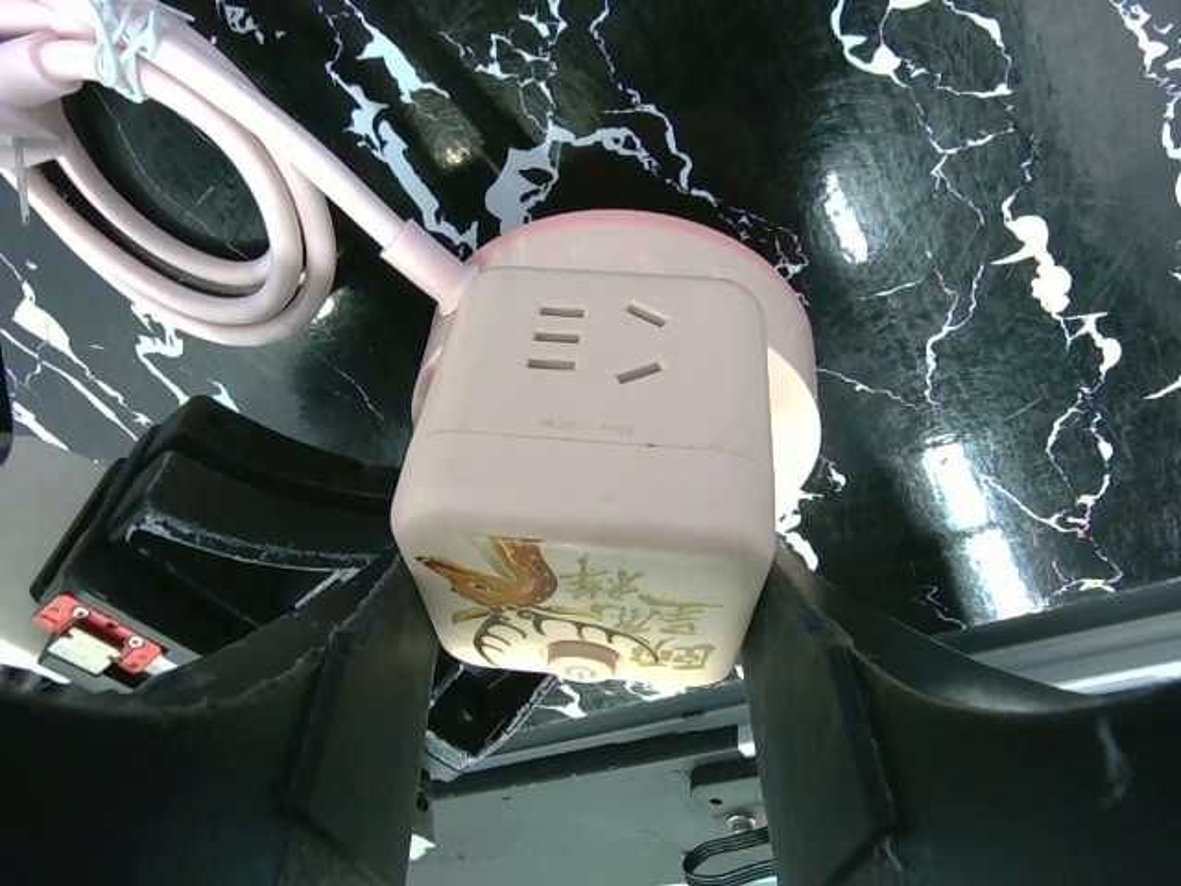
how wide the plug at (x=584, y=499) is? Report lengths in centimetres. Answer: 5.6 centimetres
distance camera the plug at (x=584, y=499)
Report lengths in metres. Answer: 0.106 metres
